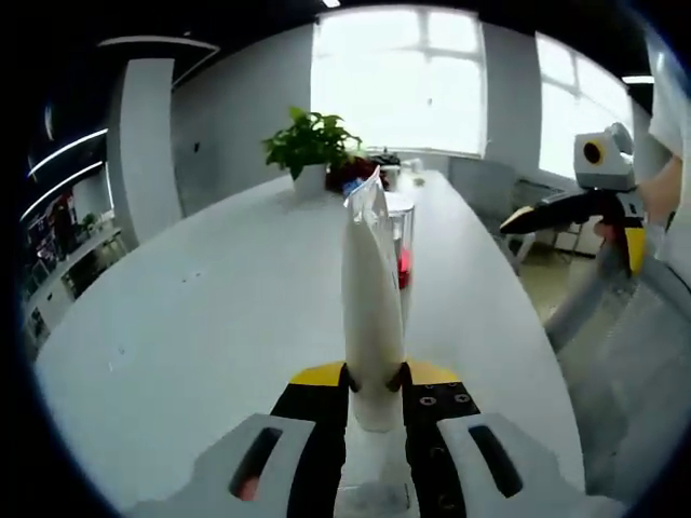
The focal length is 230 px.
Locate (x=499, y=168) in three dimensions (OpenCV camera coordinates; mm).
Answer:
(883, -659, 1262)

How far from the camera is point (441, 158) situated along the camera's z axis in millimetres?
1927

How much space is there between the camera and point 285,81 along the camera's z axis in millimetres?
1694

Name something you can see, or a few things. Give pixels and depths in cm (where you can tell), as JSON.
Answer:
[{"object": "big white bench", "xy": [194, 324], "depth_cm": 25.5}, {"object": "green plant", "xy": [310, 140], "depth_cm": 74.7}, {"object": "pump bottle", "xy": [401, 243]}, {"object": "white tube", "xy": [371, 302], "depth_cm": 8.7}]

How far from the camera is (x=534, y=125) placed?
4.978ft

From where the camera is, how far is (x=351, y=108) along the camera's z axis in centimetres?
183.7

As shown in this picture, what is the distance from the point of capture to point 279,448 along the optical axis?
46 mm

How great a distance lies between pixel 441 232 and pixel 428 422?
19.65 inches

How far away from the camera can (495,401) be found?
0.17m

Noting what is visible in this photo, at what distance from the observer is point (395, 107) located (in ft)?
5.85

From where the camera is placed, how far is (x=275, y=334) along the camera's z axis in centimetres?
25.3

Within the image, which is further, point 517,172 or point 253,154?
point 253,154

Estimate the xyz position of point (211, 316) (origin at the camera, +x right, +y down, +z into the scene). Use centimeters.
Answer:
(-23.1, 7.4, 27.2)

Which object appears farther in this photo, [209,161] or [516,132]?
[209,161]

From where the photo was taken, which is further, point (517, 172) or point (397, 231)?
point (517, 172)

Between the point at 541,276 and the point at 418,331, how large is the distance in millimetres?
2052

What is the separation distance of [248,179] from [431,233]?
2.51m

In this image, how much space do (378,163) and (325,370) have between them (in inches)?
51.41
